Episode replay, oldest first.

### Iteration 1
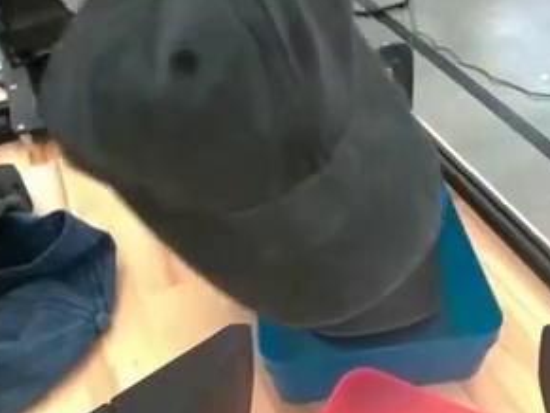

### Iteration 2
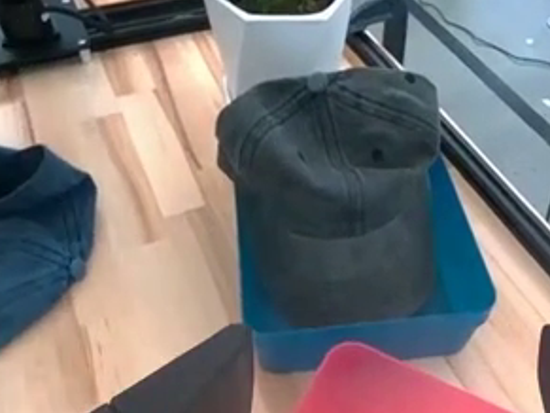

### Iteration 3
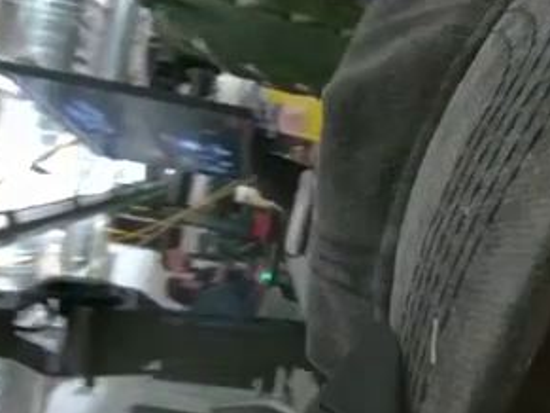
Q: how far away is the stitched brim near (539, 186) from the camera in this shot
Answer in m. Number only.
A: 0.074
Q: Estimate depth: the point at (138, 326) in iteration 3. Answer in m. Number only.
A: 0.577
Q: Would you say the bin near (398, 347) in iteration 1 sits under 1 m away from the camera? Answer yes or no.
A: Yes.
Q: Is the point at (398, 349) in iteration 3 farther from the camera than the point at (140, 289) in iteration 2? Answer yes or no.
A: No.
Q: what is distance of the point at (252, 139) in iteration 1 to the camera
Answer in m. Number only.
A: 0.246
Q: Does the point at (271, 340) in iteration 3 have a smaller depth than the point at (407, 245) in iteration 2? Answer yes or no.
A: No.
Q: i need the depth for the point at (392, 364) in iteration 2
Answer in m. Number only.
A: 0.401
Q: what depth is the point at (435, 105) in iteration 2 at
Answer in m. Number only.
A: 0.489
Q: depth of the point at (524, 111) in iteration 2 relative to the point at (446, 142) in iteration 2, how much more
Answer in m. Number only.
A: 1.504
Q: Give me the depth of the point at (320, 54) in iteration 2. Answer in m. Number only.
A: 0.603
